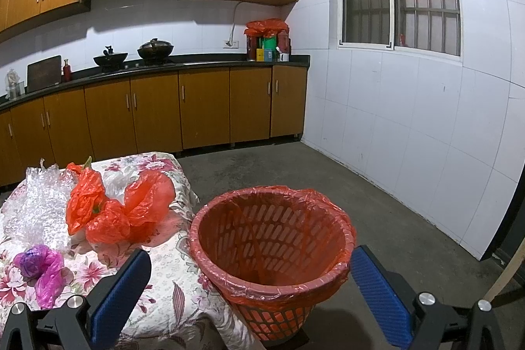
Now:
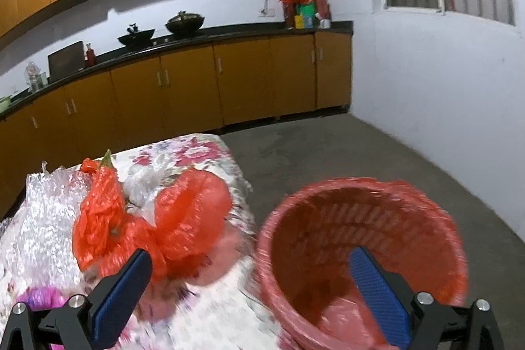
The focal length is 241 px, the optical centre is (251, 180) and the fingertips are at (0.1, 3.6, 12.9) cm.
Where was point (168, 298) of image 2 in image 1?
[129, 254]
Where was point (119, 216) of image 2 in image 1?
[101, 197]
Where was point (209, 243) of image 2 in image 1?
[158, 219]
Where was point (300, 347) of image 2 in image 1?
[213, 285]
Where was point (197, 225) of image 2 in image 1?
[151, 202]
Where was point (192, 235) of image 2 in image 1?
[148, 208]
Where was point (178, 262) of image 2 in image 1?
[137, 229]
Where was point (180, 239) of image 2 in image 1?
[140, 211]
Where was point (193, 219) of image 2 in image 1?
[149, 199]
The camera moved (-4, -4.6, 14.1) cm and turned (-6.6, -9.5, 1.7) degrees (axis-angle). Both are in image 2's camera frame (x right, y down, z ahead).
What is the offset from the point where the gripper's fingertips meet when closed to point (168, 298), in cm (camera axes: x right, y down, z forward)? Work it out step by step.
In image 1: (129, 254)
Lens distortion: noticeable, but triangulation still works here
Corrected for the turn = (129, 254) rotated by (6.6, 9.5, -1.7) degrees = (180, 223)
Disparity in y = 223 - 298 = -75 px
Pixels from centre = 223 - 180 = 43 px
Depth = (focal length * move down - pixels from centre * move ahead) / disparity = (241 * (-4.6) - 43 * 14.1) / (-75) = (-1108.6 - 606.3) / (-75) = -1714.9 / (-75) = 22.9 cm
Right of the camera ≈ -9.0 cm
Down from the camera ≈ 12.9 cm
From the fingertips = (right, down, depth) - fingertips = (-9.0, 12.9, 22.9) - (0.1, 3.6, 12.9) = (-9.1, 9.3, 10.0) cm
Between the fingers? no
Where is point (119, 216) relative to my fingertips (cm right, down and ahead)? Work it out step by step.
In image 1: (101, 197)
Lens distortion: noticeable, but triangulation still works here
Corrected for the turn = (101, 197) rotated by (6.6, 9.5, -1.7) degrees = (152, 172)
Disparity in y = 172 - 216 = -44 px
Pixels from centre = 172 - 180 = -8 px
Depth = (focal length * move down - pixels from centre * move ahead) / disparity = (241 * (-4.6) - (-8) * 14.1) / (-44) = (-1108.6 - (-112.8)) / (-44) = -995.8 / (-44) = 22.6 cm
Right of the camera ≈ -14.0 cm
Down from the camera ≈ 3.8 cm
From the fingertips = (right, down, depth) - fingertips = (-14.0, 3.8, 22.6) - (0.1, 3.6, 12.9) = (-14.1, 0.2, 9.7) cm
Between the fingers? no
